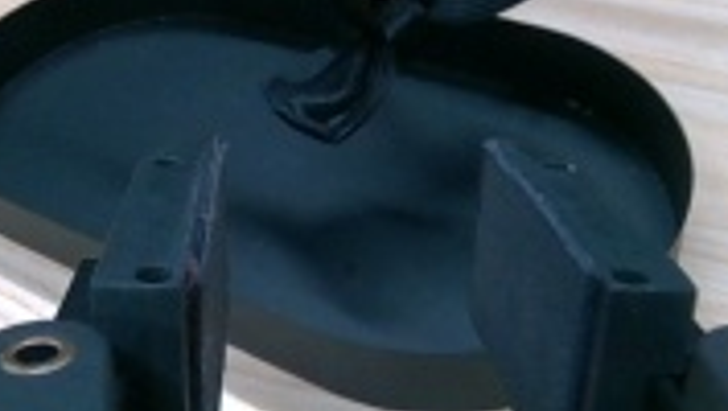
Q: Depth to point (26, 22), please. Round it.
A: 39 cm.
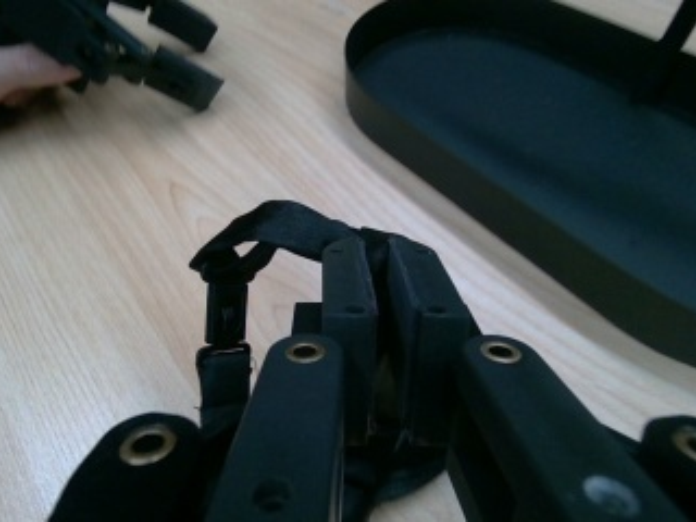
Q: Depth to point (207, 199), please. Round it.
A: 24 cm.
